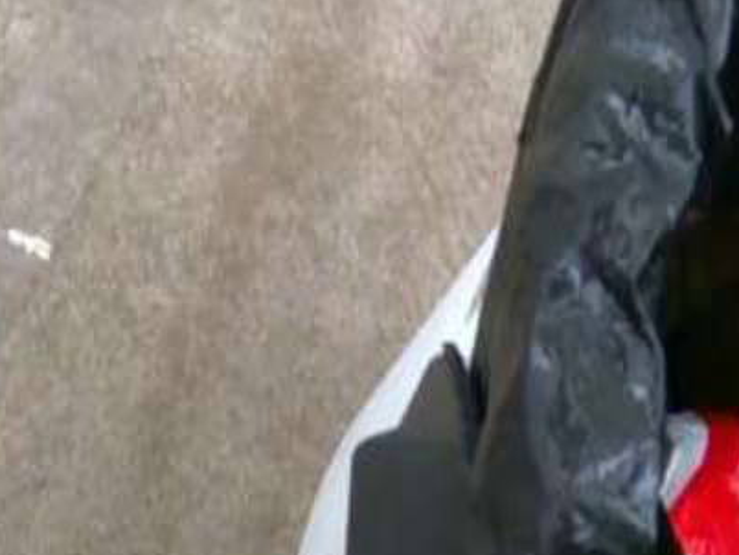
How far is the spot at (388, 129) from where the picture was taken (mm)? -> Somewhere near 538 millimetres.
From this vantage point, how far off is the spot at (524, 63) (mm)? -> I'd say 595 millimetres.
Distance of the spot at (287, 453) from the lens (mm)? -> 436 millimetres or so.
Could you estimate how far the spot at (302, 388) is from the camera (mm)? -> 452 millimetres.
How far off is the spot at (21, 236) from whoever took this picture (mm)? -> Close to 444 millimetres.
In terms of depth, which comes first from the camera: the spot at (449, 21) or the spot at (392, 250)? -> The spot at (392, 250) is nearer the lens.
